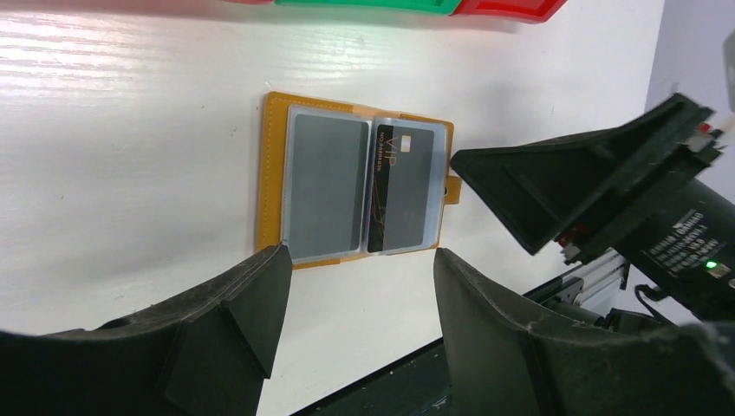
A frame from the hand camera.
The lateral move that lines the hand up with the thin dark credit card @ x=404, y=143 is 2.5 cm to the right.
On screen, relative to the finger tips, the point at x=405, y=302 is lower.
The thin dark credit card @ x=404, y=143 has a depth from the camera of 25.7 cm.
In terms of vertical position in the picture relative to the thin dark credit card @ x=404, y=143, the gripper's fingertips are further down.
